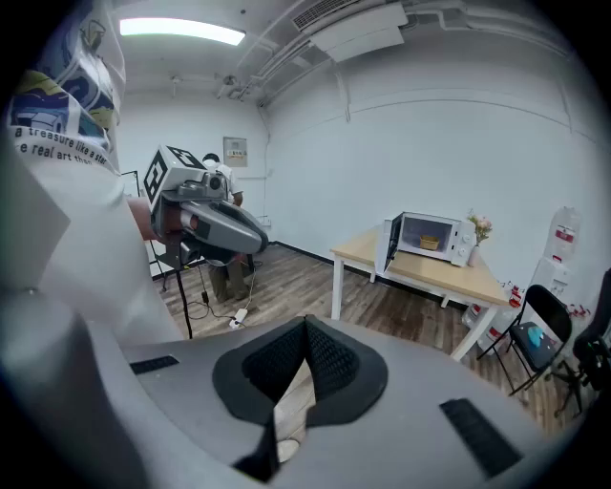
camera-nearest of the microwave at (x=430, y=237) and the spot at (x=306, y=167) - the microwave at (x=430, y=237)
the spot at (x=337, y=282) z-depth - 0.98 m
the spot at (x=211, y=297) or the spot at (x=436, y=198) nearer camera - the spot at (x=436, y=198)
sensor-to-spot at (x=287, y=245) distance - 2.87 m
